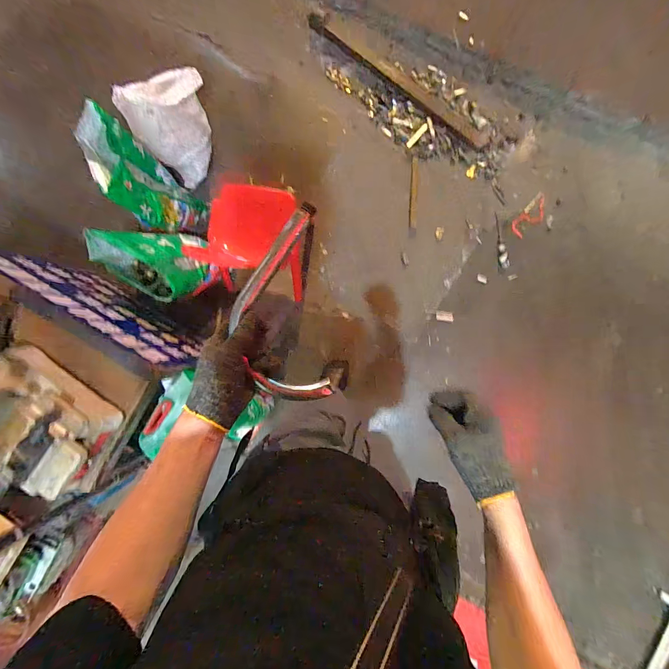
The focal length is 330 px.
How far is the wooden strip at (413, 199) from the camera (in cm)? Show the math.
Endpoints: (415, 155), (411, 234)
True size ≈ 31.5 cm
Size in pixels = √((415 − 411)² + (234 − 155)²) = 79 px
Distance from the camera = focal length × true size / size in pixels = 330 × 31.5 / 79 = 131.6 cm
